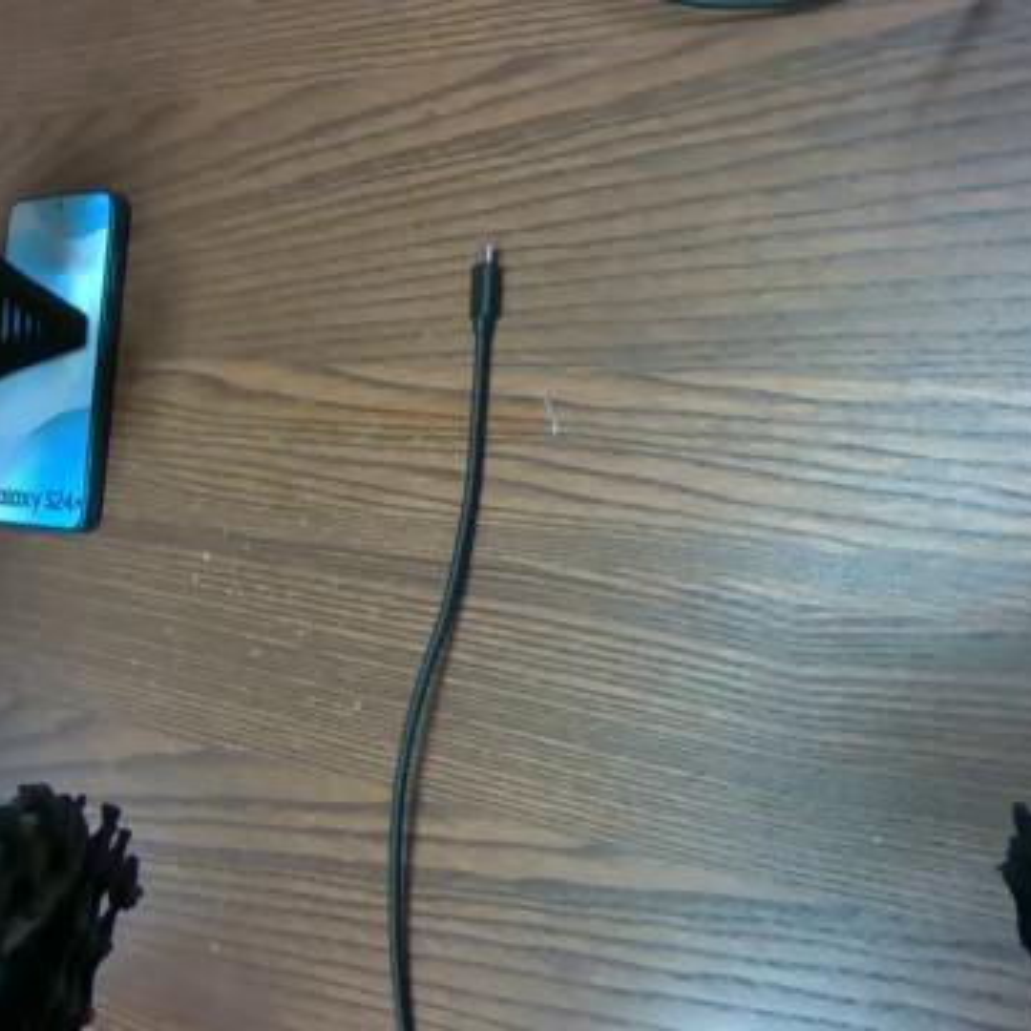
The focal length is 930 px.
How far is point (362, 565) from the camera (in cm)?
36.4
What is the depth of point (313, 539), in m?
0.37
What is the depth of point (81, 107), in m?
0.44
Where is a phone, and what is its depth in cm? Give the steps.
Pixel: (70, 230)
Edge pixels: (38, 529), (71, 196)
Span in the image = sqrt((71 - 38)^2 + (529 - 196)^2) = 335 px
Physical span ≈ 15.5 cm
Distance from the camera = focal length * physical span / span in the image = 930 * 15.5 / 335 = 43.0 cm
